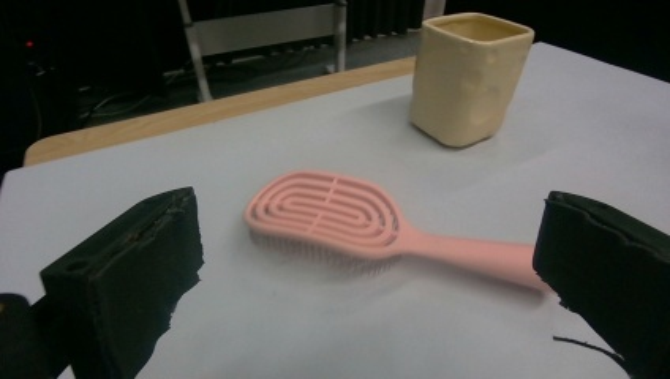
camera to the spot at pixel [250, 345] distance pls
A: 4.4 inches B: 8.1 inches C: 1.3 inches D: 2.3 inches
B: 8.1 inches
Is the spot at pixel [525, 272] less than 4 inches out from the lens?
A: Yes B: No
B: No
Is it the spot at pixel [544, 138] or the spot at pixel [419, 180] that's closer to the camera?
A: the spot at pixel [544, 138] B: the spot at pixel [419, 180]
B: the spot at pixel [419, 180]
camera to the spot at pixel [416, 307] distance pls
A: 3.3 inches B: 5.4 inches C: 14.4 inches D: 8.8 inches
D: 8.8 inches
